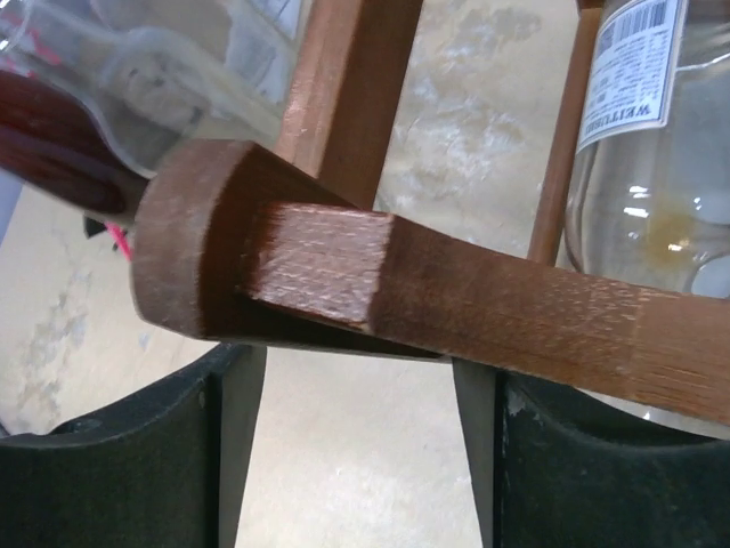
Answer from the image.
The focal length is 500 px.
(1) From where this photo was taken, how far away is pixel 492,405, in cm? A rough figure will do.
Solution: About 10 centimetres.
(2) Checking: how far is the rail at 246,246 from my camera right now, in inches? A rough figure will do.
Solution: About 3 inches.
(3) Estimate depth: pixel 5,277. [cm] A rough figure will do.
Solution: About 63 centimetres.
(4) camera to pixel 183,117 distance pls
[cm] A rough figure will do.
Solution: About 25 centimetres.
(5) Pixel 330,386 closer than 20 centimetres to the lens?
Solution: No.
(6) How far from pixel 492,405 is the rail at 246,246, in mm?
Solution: About 61 millimetres.
